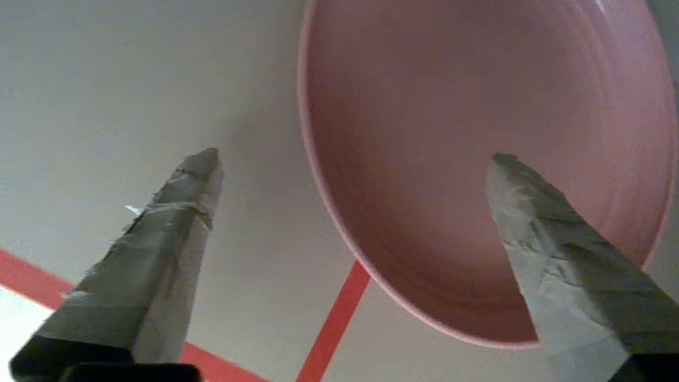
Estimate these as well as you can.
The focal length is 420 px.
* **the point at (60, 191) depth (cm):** 13
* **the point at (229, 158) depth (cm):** 14
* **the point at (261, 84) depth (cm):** 15
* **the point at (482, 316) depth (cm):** 17
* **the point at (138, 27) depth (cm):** 13
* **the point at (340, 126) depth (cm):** 16
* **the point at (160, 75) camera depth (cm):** 14
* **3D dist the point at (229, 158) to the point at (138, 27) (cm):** 5
